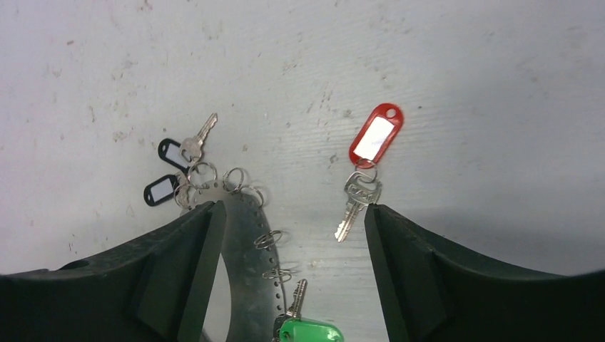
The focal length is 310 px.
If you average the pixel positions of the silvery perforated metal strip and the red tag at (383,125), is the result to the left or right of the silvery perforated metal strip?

right

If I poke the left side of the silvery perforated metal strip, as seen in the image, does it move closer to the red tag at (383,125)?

yes

